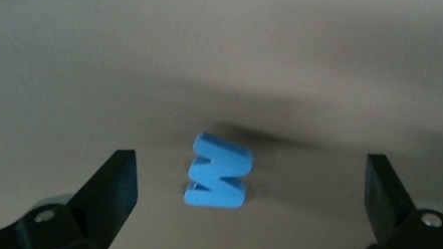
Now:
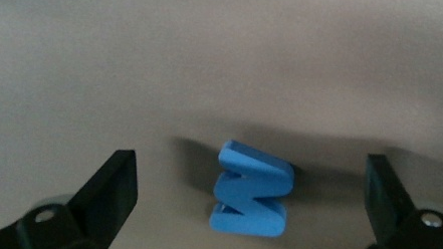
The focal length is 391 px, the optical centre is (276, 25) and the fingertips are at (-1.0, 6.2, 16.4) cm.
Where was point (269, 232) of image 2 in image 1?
[232, 204]
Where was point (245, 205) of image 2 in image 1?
[213, 183]
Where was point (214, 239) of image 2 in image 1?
[187, 211]
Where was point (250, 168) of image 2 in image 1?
[219, 154]
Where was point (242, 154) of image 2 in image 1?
[212, 144]
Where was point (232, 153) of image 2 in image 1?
[204, 143]
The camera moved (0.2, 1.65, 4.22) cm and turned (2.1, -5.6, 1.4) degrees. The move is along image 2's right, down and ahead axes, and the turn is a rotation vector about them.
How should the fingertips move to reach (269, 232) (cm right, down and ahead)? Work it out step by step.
Same point in image 1: (232, 204)
Lens distortion: small
Corrected for the turn = (232, 204) rotated by (-2.1, 5.6, -1.4) degrees = (275, 221)
Disparity in y = 221 - 232 = -11 px
Pixels from centre = 221 - 25 = 196 px
Depth = (focal length × move down - pixels from centre × move ahead) / disparity = (391 × 1.65 - 196 × 4.22) / (-11) = (645.15 - 827.12) / (-11) = -181.97 / (-11) = 16.5 cm
Right of the camera = (x - centre x) × depth / focal length = (269 - 276) × 16.5 / 391 = -0.3 cm
Down from the camera = (y - centre y) × depth / focal length = (232 - 25) × 16.5 / 391 = 8.7 cm
Offset = (right, down, depth) - fingertips = (-0.3, 8.7, 16.5) - (-1.0, 6.2, 16.4) = (0.7, 2.5, 0.1) cm
Between the fingers? no
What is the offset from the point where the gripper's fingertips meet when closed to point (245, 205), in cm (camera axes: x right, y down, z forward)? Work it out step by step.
Same point in image 1: (213, 183)
Lens distortion: small
Corrected for the turn = (213, 183) rotated by (-2.1, 5.6, -1.4) degrees = (255, 199)
Disparity in x = 255 - 245 = 10 px
Pixels from centre = 255 - 276 = -21 px
Depth = (focal length × move right - pixels from centre × move ahead) / disparity = (391 × 0.2 - (-21) × 4.22) / 10 = (78.2 - (-88.62)) / 10 = 166.82 / 10 = 16.7 cm
Right of the camera = (x - centre x) × depth / focal length = (245 - 276) × 16.7 / 391 = -1.3 cm
Down from the camera = (y - centre y) × depth / focal length = (205 - 25) × 16.7 / 391 = 7.7 cm
Offset = (right, down, depth) - fingertips = (-1.3, 7.7, 16.7) - (-1.0, 6.2, 16.4) = (-0.3, 1.5, 0.3) cm
Between the fingers? maybe
